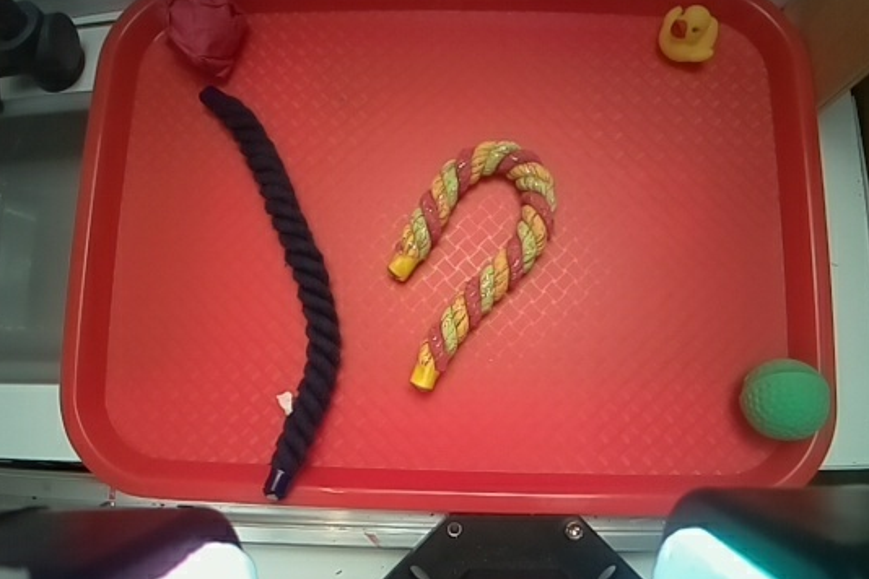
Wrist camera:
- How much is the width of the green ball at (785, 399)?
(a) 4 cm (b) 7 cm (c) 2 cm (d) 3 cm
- a
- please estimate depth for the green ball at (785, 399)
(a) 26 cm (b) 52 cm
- a
